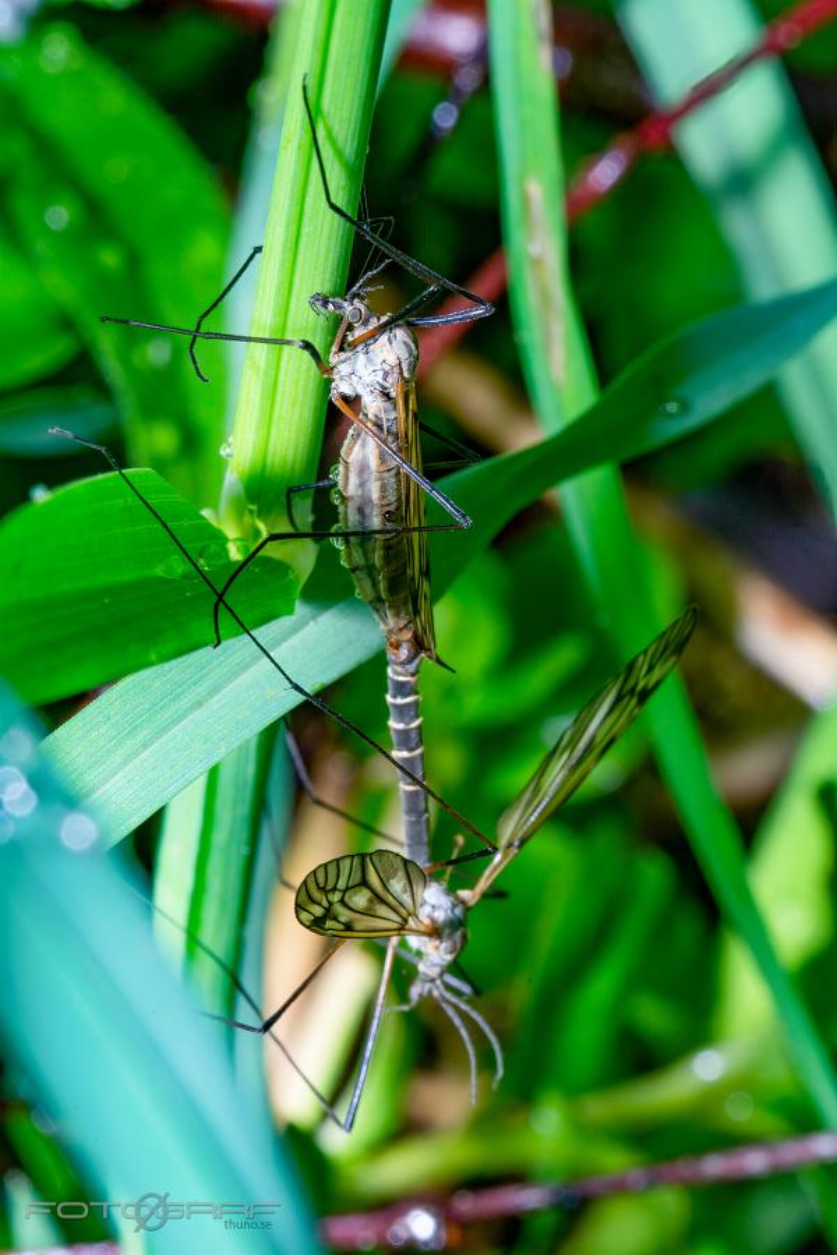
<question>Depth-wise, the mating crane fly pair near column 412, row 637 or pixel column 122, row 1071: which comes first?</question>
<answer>pixel column 122, row 1071</answer>
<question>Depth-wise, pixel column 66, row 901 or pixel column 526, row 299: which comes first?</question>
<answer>pixel column 66, row 901</answer>
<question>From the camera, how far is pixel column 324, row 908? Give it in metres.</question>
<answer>0.068 meters</answer>
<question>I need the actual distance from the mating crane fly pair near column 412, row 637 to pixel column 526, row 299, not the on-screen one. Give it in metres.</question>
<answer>0.020 meters</answer>
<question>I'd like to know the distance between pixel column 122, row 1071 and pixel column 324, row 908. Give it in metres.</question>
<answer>0.019 meters</answer>
